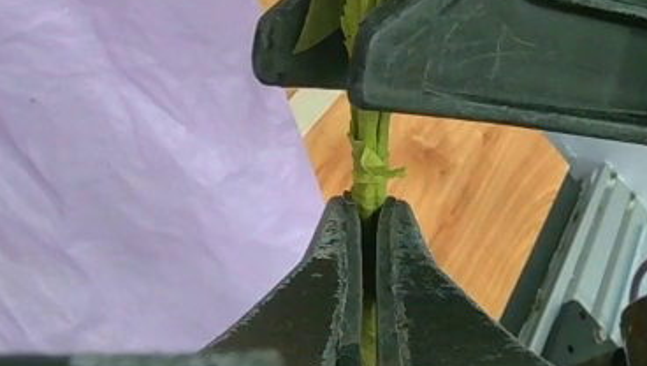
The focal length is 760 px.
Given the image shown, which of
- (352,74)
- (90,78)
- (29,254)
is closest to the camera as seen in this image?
(352,74)

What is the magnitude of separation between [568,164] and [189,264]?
1.403 feet

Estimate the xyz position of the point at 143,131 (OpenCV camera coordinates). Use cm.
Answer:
(-9.9, -2.9, 42.8)

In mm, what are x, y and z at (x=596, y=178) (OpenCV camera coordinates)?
(269, -5, 733)

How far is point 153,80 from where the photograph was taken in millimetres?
450

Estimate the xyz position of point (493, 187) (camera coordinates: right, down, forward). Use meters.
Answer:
(0.139, 0.003, 0.616)

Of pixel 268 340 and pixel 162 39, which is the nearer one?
pixel 268 340

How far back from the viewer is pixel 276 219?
45.3 cm

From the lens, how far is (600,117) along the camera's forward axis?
0.142m

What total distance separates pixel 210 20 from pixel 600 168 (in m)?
0.445

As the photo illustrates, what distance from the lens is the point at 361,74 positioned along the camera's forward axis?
11.8 centimetres

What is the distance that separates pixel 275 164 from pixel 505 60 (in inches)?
13.57

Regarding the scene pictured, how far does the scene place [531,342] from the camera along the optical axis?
55.2 cm

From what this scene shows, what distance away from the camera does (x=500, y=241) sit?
585 millimetres

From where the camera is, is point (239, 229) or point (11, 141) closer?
point (11, 141)

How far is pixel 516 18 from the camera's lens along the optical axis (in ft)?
0.421

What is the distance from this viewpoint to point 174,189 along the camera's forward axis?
42.5cm

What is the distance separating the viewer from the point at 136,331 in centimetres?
37.4

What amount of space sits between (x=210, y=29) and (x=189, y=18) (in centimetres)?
1.5

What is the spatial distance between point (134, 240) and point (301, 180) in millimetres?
114

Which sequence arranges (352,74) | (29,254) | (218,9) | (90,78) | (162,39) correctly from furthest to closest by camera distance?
(218,9) > (162,39) > (90,78) > (29,254) > (352,74)

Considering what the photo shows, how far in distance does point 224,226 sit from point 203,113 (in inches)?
2.84

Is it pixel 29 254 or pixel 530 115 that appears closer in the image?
pixel 530 115
